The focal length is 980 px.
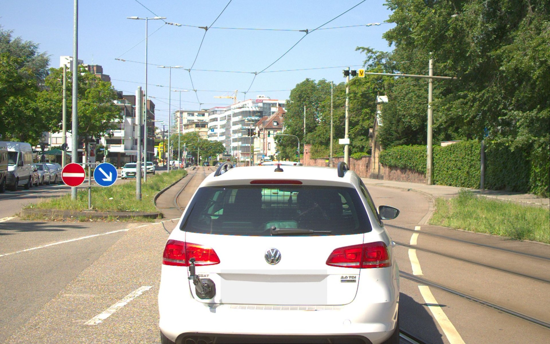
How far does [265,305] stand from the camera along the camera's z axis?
20.3 ft

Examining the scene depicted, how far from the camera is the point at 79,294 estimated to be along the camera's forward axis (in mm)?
10595

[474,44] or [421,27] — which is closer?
[474,44]

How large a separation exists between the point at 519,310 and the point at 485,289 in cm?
138

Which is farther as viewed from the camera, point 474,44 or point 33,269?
point 474,44

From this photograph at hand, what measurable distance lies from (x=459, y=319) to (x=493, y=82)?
3064 centimetres

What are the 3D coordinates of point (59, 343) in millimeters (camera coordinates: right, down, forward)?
(-1729, 1402, 7924)

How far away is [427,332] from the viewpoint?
8.52 metres

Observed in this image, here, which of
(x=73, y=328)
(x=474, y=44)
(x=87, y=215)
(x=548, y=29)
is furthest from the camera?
(x=474, y=44)

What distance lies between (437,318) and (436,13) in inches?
1200

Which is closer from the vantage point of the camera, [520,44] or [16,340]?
[16,340]

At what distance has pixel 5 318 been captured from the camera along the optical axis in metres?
8.91

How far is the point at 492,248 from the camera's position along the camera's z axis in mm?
17350

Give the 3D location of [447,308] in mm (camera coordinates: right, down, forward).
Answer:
(1802, 1429, 10131)

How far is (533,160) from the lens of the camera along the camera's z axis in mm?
42227

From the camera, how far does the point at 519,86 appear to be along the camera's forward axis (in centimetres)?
4025

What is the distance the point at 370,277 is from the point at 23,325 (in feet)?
12.7

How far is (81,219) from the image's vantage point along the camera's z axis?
2322cm

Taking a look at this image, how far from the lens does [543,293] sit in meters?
11.2

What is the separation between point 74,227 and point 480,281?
10.4m

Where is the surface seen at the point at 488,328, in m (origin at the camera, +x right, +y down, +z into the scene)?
(1.92, 1.42, 8.78)

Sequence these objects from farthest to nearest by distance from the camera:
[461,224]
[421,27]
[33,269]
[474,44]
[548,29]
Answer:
[421,27] → [474,44] → [548,29] → [461,224] → [33,269]

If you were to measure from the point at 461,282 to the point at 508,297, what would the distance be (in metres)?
1.29
